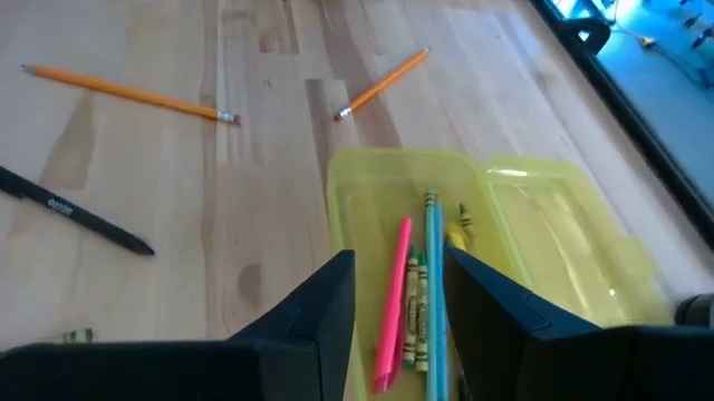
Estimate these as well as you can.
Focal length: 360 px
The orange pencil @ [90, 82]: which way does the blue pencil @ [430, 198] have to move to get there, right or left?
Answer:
Left
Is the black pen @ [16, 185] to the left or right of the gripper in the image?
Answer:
Left
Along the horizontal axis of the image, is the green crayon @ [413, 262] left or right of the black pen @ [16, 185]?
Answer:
Right
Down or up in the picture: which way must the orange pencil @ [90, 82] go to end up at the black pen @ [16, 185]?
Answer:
Down
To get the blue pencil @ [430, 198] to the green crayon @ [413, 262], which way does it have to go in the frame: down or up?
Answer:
Down
